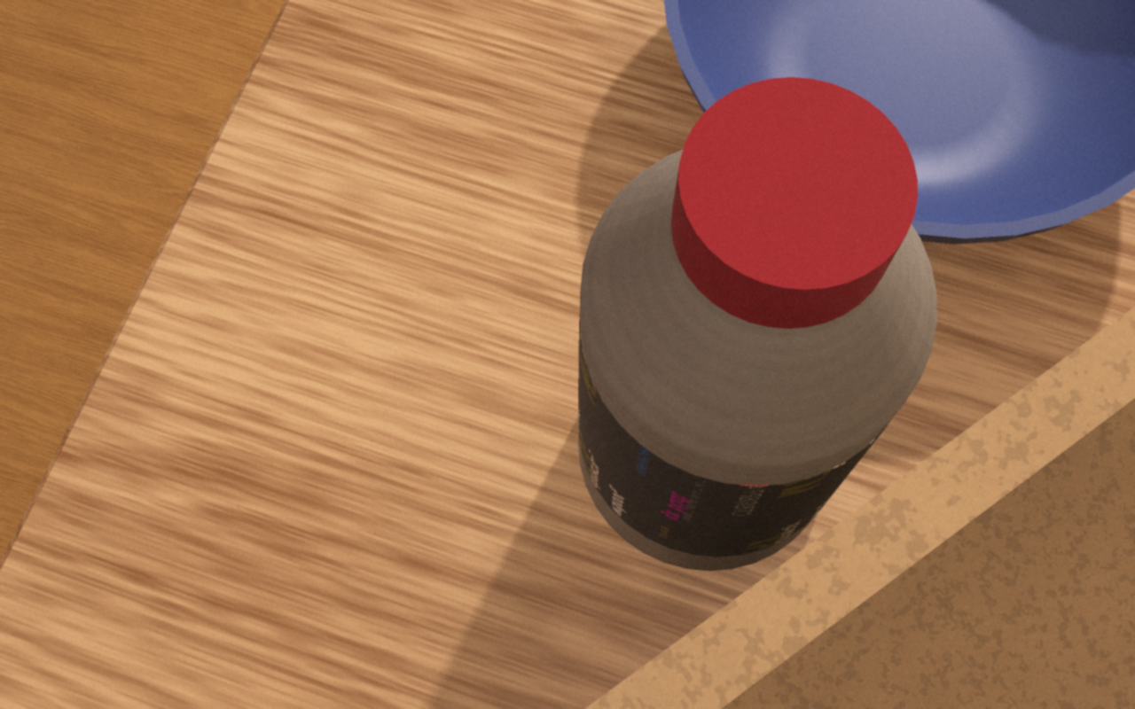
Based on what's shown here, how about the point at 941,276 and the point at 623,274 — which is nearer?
the point at 623,274

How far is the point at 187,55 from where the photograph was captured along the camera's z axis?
1225 millimetres

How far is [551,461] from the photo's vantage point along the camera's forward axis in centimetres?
26.7

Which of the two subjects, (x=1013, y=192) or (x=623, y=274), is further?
(x=1013, y=192)

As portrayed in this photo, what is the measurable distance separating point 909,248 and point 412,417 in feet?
0.408

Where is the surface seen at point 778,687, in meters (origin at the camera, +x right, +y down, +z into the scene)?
(0.042, 0.066, 0.248)

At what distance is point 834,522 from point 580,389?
73 mm

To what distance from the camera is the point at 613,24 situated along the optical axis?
30.5 centimetres

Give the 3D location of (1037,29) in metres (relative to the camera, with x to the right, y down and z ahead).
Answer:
(0.112, -0.077, 0.299)

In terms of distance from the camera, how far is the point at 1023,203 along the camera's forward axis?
27.3cm

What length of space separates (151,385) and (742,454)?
148 mm

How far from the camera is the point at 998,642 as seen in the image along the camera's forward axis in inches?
9.85

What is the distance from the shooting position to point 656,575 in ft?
0.847

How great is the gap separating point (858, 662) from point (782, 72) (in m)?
0.136

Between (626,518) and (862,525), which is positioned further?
(626,518)

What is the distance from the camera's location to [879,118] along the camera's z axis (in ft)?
0.526

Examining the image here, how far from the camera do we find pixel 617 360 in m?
0.184

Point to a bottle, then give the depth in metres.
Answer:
(750, 323), 0.167 metres
